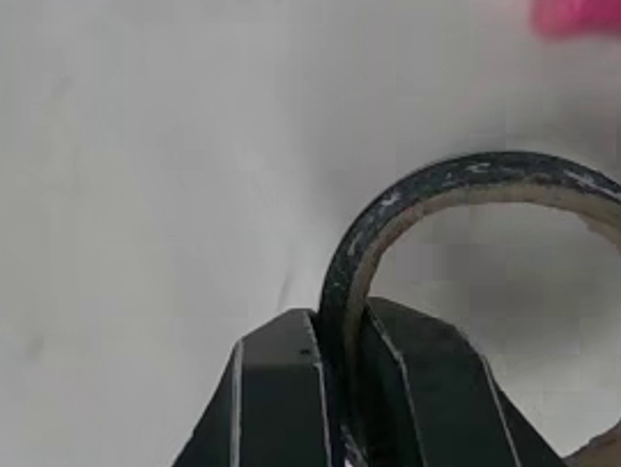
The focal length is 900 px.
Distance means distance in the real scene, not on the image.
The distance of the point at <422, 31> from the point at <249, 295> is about 1.5 in.
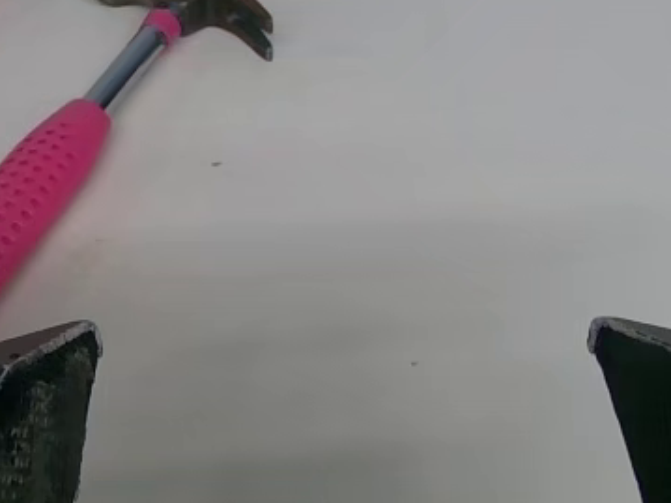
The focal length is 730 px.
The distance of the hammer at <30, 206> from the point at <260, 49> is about 3.7 in.
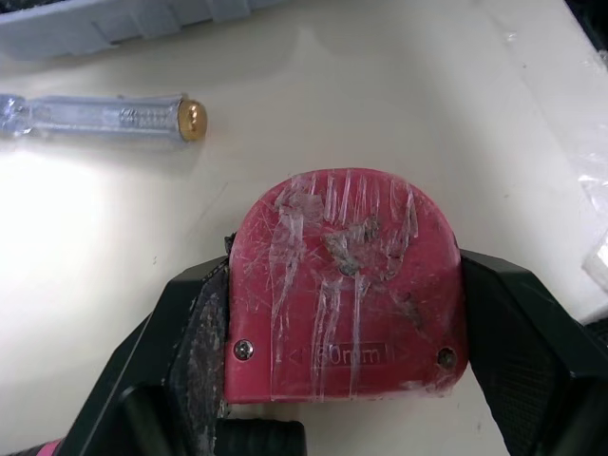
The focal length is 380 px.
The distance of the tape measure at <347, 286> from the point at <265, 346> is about 0.9 in.
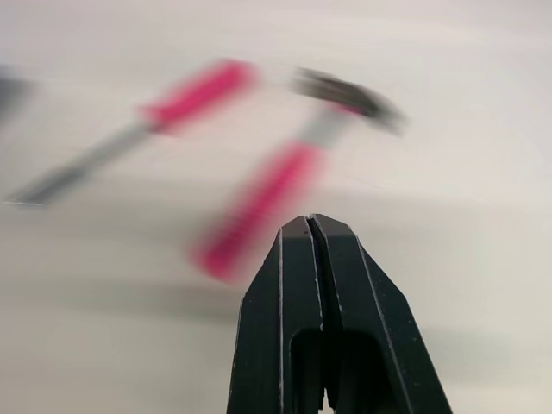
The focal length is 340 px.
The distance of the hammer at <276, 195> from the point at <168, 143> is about 3.2 in.
